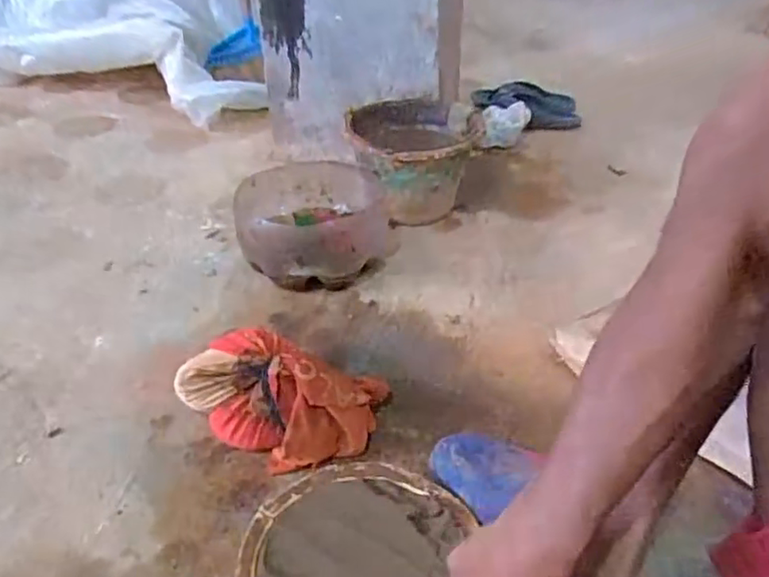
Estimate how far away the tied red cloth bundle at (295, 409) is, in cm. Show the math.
Edges: (180, 365), (366, 449)
True size ≈ 24.9 cm
Apparent size = √((366 - 180)² + (449 - 365)²) = 204 px
Focal length ≈ 630 px
Distance = focal length × true size / apparent size = 630 × 24.9 / 204 = 76.9 cm
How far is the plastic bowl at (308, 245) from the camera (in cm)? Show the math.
Edges: (234, 225), (390, 226)
True size ≈ 25.8 cm
Apparent size = √((390 - 234)² + (226 - 225)²) = 156 px
Distance = focal length × true size / apparent size = 630 × 25.8 / 156 = 104.2 cm
